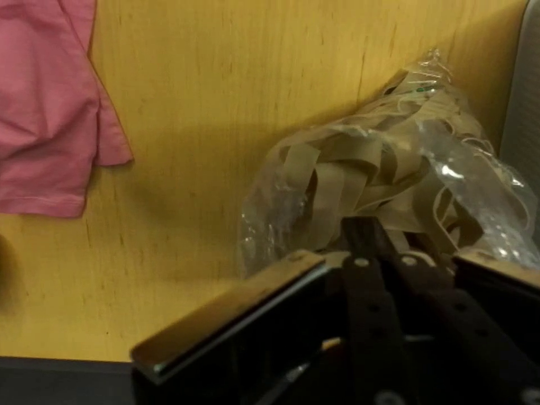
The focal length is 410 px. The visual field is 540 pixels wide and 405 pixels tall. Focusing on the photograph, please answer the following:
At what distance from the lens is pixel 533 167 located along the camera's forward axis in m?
0.280

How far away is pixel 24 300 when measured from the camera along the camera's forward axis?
17.64 inches

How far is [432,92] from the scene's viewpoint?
278mm

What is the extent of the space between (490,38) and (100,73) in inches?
11.68

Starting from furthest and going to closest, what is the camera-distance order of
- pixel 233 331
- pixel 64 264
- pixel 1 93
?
pixel 64 264, pixel 1 93, pixel 233 331

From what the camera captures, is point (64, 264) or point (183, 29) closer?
point (183, 29)

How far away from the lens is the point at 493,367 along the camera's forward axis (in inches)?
3.22

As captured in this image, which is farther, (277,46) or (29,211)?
(29,211)

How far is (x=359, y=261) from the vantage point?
0.427 ft

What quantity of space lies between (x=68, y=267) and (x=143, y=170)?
0.462ft

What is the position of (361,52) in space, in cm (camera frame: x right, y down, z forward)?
(6.9, -11.3, 30.7)

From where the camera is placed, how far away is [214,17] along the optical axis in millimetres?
307

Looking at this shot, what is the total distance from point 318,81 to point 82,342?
381 mm

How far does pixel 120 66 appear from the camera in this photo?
32.9 centimetres

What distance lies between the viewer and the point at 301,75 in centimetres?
31.9

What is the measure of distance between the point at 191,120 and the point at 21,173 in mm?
139

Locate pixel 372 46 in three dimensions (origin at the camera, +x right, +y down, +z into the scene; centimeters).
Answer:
(7.7, -11.7, 30.4)
